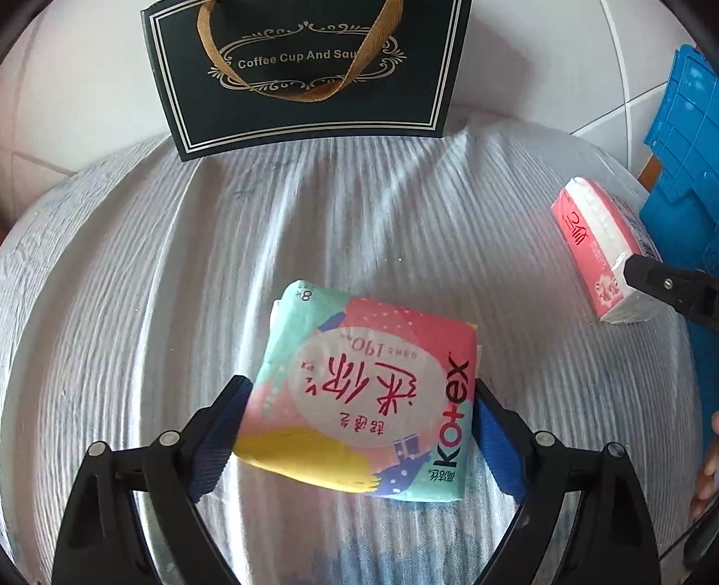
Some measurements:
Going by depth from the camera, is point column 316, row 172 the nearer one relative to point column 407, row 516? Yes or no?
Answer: no
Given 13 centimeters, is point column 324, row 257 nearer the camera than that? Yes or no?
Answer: no
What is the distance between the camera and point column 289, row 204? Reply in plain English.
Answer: 19.4 centimeters, roughly.
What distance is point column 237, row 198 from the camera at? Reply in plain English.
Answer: Somewhere near 19.7 centimeters.
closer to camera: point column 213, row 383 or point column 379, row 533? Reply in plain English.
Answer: I'd say point column 379, row 533.
